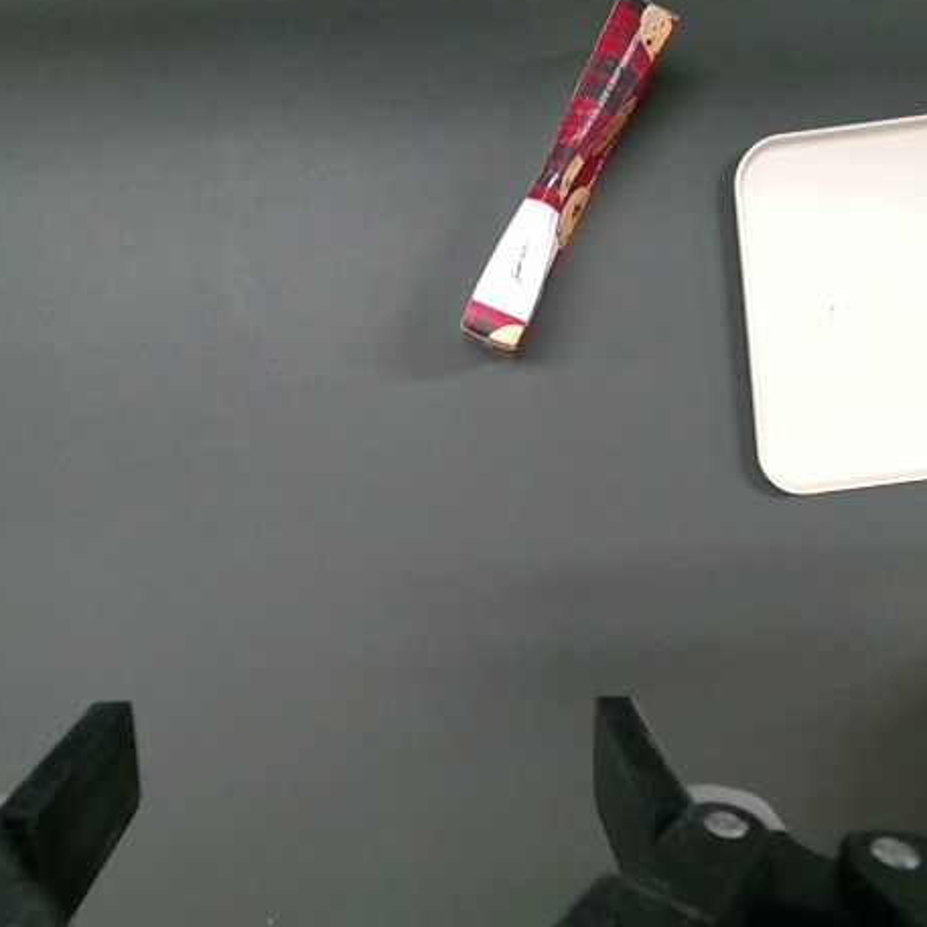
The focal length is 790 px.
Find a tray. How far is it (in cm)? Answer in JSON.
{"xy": [901, 238], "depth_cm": 57.7}
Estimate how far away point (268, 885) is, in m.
0.632
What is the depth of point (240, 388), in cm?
59.7
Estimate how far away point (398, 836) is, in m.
0.625
